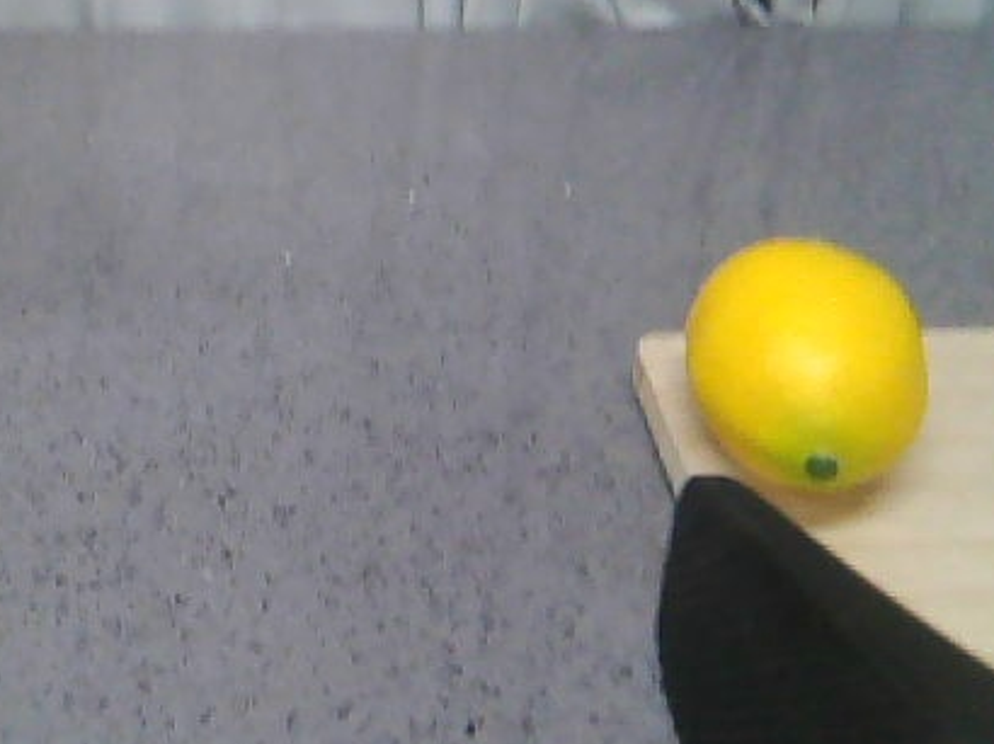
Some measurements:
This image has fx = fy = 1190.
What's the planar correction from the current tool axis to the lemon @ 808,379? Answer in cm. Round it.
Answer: 13cm to the right, then 8cm down
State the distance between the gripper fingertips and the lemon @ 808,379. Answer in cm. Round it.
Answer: 24cm
